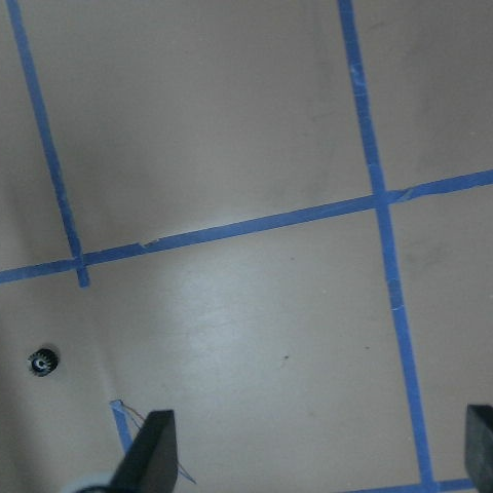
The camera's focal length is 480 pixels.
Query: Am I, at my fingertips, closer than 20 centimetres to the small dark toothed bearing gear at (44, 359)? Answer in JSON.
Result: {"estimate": false}
